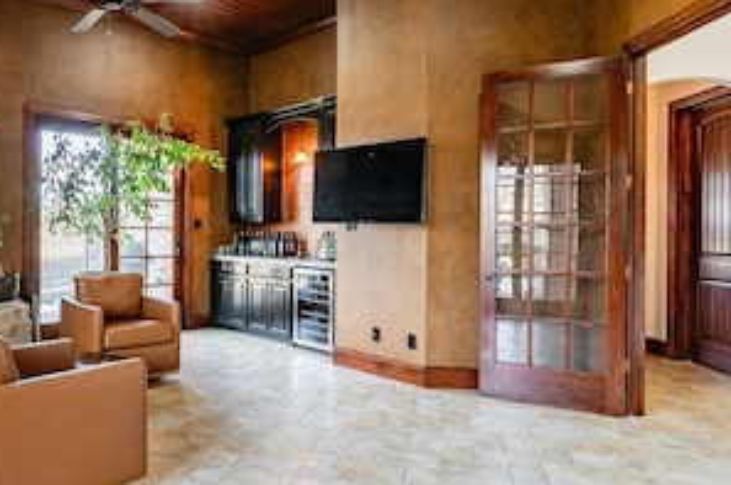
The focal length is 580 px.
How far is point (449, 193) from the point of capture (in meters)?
4.72

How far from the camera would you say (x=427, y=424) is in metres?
3.84

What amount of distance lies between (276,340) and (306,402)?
2.15 meters

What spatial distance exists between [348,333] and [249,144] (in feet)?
9.51

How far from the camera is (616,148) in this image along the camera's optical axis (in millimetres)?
4241

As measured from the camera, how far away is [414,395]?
4479 millimetres

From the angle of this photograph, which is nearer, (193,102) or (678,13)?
(678,13)

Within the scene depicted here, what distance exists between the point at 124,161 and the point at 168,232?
1436mm

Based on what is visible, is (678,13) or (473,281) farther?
(473,281)

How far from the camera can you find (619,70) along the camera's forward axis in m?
4.21

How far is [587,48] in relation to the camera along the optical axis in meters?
4.70

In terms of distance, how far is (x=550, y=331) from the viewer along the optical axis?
14.7 ft

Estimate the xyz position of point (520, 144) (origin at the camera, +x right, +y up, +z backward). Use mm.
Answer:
(1061, 734, -4517)

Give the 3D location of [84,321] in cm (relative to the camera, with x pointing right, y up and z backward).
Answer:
(-213, -59, -407)

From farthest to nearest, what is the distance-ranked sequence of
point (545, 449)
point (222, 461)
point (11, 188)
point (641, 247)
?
point (11, 188) → point (641, 247) → point (545, 449) → point (222, 461)

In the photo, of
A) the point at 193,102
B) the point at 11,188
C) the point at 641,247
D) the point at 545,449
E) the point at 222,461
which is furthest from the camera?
the point at 193,102

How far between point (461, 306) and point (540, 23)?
7.37 feet

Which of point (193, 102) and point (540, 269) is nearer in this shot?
point (540, 269)

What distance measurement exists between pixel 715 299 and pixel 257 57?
5.46 m

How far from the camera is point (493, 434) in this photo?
148 inches

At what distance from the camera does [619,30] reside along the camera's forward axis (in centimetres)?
426

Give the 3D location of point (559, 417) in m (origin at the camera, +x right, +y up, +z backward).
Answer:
(1.20, -1.13, -4.17)

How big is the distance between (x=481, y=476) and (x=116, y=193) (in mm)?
4131
